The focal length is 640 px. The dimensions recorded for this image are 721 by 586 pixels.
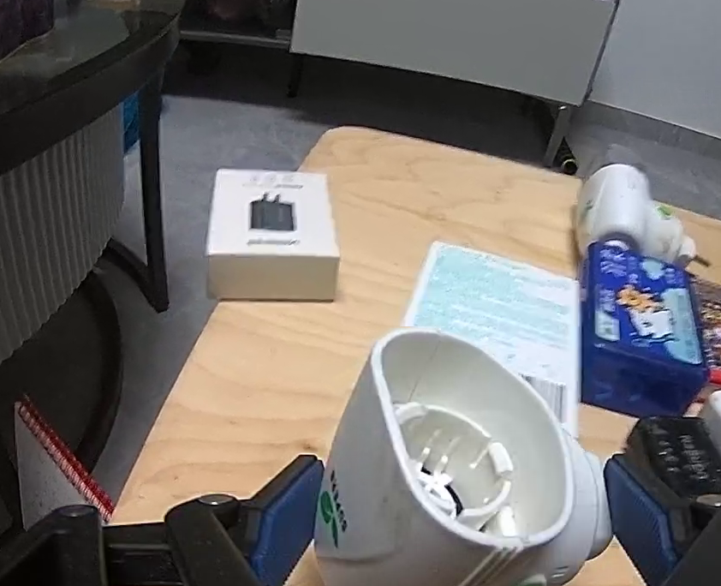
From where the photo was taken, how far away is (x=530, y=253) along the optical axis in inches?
13.87

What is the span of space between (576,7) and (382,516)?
118.5cm

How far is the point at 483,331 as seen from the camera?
9.36 inches

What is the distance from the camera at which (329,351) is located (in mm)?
273

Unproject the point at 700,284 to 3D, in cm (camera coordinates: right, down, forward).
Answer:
(18.2, -0.6, 31.0)

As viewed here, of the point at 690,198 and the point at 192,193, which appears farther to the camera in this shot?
the point at 690,198

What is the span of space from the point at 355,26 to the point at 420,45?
130 mm

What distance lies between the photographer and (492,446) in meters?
0.134

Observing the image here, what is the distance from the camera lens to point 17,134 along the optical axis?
31.5 cm

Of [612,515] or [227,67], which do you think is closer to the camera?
[612,515]

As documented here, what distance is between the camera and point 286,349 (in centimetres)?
26.9

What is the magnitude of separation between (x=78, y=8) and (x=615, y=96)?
1.506m

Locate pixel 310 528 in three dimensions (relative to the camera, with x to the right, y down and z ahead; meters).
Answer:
(-0.012, 0.049, 0.128)

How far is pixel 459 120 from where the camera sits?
4.880 ft

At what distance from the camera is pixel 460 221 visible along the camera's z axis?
37.0 cm

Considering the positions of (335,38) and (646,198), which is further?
(335,38)

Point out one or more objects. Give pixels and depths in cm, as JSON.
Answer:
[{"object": "white plastic plug-in heater shell", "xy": [452, 483], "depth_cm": 13.6}, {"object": "blue box", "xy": [640, 329], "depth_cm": 24.7}, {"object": "teal box", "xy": [495, 307], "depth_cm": 25.1}, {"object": "black charger", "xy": [679, 453], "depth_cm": 20.6}, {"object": "white charger box", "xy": [272, 235], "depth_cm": 27.9}, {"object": "wooden table", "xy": [264, 372], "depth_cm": 25.7}]

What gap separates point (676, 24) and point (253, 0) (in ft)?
3.501
